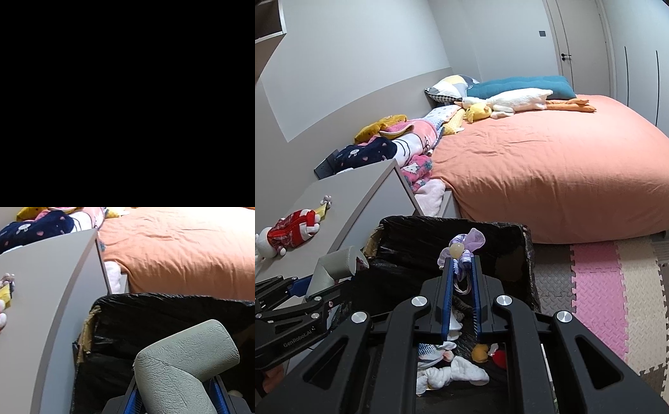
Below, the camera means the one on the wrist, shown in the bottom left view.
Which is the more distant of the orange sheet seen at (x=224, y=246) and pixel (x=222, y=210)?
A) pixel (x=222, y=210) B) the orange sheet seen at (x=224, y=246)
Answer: A
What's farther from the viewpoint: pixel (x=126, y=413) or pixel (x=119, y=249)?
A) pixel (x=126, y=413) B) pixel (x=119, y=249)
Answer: B
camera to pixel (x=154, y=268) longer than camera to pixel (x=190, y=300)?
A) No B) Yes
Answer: B
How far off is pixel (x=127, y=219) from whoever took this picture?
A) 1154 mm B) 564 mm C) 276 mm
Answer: A
